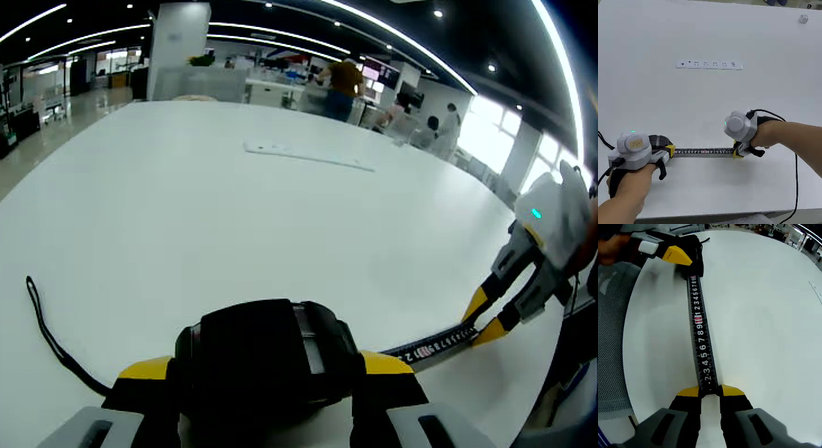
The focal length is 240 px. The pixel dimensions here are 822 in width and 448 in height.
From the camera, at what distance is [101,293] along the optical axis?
137mm

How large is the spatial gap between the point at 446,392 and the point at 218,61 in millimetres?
6617

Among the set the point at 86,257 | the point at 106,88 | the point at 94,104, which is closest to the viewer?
the point at 86,257

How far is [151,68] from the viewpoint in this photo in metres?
3.82

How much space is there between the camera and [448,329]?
188 mm

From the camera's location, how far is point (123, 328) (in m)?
0.12

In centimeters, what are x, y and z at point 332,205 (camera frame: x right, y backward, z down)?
(4.8, -33.4, -2.6)

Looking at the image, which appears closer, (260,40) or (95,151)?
(95,151)

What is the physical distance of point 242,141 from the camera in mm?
462

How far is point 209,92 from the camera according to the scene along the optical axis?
0.97m

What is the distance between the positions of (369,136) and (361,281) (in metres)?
0.80

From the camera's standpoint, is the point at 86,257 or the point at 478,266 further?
the point at 478,266

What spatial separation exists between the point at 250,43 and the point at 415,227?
6.46m

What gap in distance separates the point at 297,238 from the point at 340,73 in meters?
3.11

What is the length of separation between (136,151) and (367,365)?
449 millimetres

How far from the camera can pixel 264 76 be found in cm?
453.9

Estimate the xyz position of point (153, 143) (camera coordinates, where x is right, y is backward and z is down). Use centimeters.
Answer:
(-27.4, -37.9, -16.0)

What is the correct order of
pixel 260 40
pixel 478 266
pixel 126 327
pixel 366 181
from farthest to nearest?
pixel 260 40 → pixel 366 181 → pixel 478 266 → pixel 126 327

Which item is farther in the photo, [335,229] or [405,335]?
[335,229]

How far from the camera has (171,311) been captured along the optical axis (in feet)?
0.49

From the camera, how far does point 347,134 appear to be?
784mm

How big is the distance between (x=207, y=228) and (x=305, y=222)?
0.372 ft

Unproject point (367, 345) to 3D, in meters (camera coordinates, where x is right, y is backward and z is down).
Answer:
(0.057, -0.170, 0.097)
